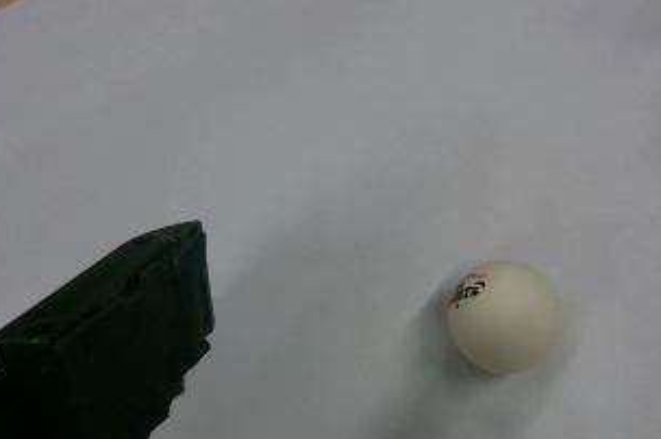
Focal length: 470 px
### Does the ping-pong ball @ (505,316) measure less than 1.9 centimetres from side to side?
No

